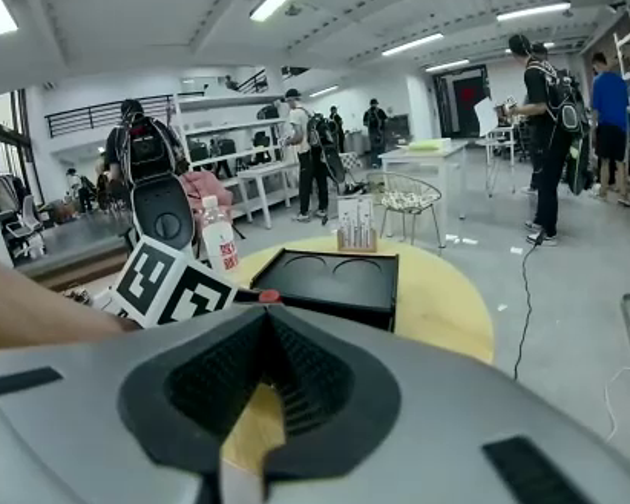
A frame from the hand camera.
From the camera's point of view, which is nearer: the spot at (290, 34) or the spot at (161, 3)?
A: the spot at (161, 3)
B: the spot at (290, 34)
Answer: A
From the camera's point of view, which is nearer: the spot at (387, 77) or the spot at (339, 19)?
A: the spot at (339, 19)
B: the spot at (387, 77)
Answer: A
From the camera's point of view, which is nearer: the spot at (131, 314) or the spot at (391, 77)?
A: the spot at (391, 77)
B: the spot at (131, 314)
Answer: B
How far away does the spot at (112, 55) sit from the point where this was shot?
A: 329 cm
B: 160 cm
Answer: B
